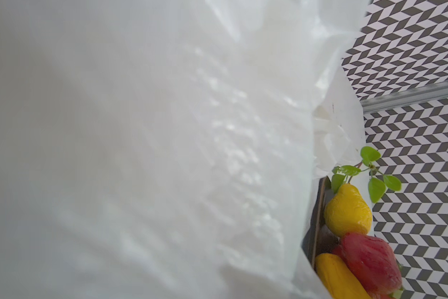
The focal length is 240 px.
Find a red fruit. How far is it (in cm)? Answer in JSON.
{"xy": [368, 258], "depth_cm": 25.9}
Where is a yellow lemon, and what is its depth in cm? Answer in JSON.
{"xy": [347, 210], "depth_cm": 29.8}
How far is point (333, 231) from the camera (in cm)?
30.1
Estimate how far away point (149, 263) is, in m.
0.138
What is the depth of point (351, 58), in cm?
60.5
